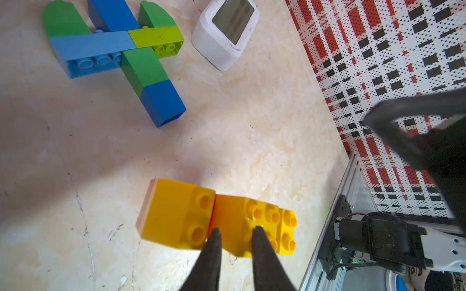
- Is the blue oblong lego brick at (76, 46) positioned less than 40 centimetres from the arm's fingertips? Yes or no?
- yes
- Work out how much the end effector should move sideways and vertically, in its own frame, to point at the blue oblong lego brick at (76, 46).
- left 14.3 centimetres / up 9.5 centimetres
